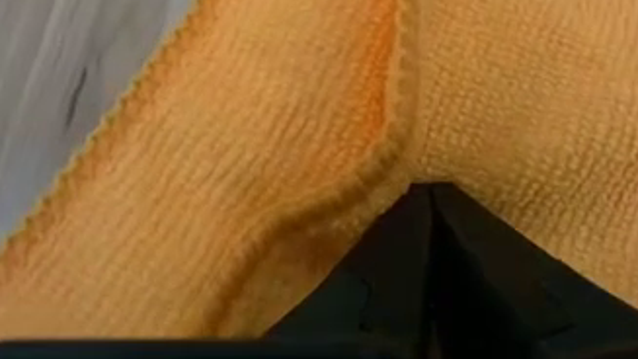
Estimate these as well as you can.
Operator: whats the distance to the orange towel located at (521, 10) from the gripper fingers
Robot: Roughly 42 millimetres.
